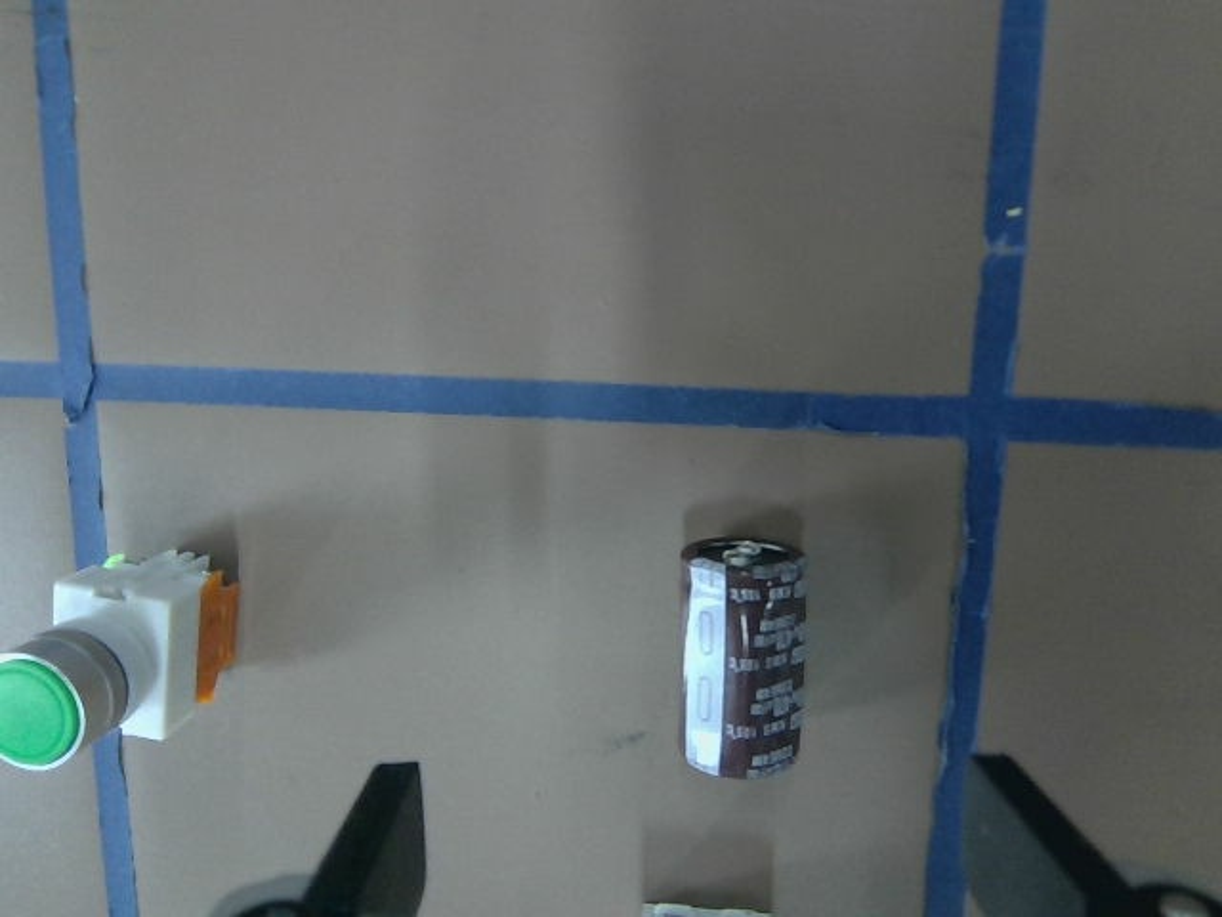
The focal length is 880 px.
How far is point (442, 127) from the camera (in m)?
0.22
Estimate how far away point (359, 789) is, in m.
0.25
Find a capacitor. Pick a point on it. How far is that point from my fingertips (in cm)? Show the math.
Where the fingertips would meet: at (684, 778), depth: about 16.0 cm
Capacitor: at (745, 583), depth: about 19.7 cm
Forward = object depth - fingertip depth = 19.7 - 16.0 = 3.7 cm
Right of the fingertips: about 1.6 cm
Down from the fingertips: about -3.0 cm
Distance = sqrt(forward^2 + right^2 + down^2) = sqrt(3.7^2 + 1.6^2 + (-3.0)^2) = 5.0 cm
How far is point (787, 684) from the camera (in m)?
0.20
